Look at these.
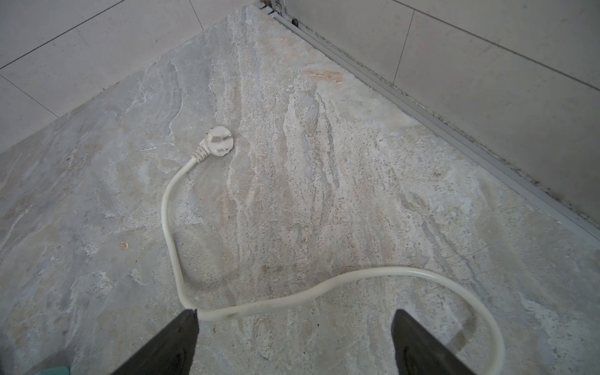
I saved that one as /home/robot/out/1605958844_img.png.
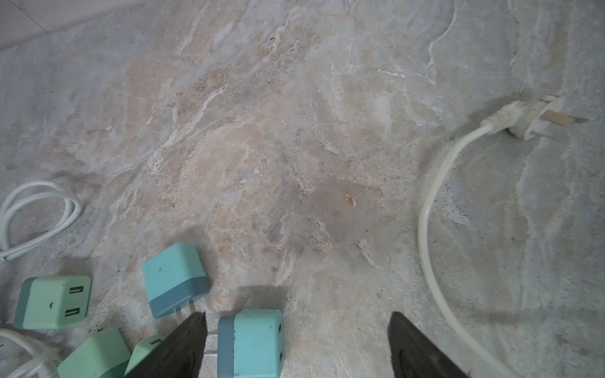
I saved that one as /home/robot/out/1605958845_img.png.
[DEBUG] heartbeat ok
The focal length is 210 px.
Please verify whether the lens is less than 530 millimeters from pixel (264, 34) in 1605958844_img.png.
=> yes
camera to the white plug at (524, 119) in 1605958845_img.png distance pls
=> ~160 millimeters
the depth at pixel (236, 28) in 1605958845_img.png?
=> ~252 millimeters
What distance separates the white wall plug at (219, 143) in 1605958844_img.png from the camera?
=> ~248 millimeters
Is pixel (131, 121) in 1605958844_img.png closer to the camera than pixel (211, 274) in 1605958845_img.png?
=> no
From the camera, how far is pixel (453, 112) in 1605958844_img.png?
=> ~264 millimeters
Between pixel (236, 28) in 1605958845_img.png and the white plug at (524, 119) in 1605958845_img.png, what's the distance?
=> ~290 millimeters
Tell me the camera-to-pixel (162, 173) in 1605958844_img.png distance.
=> ~269 millimeters
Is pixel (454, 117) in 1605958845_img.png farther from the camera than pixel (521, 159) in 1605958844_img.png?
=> no
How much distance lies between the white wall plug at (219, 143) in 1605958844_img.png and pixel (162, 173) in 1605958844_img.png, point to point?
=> ~88 millimeters
